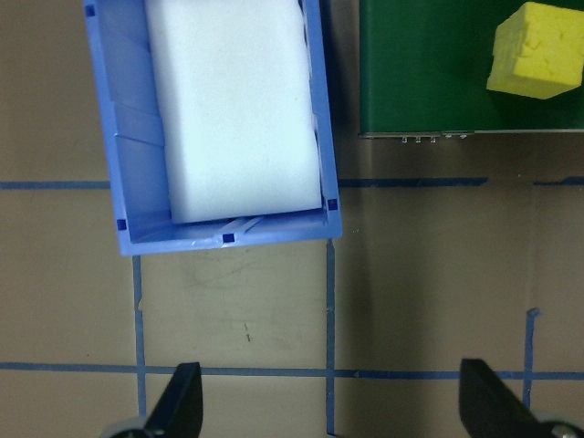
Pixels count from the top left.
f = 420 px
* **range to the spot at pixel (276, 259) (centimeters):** 51.5
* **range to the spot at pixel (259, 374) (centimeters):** 53.5
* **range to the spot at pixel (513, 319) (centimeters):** 50.6
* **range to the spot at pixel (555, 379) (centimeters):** 51.2
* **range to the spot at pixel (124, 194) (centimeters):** 38.3
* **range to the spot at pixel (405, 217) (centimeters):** 49.9
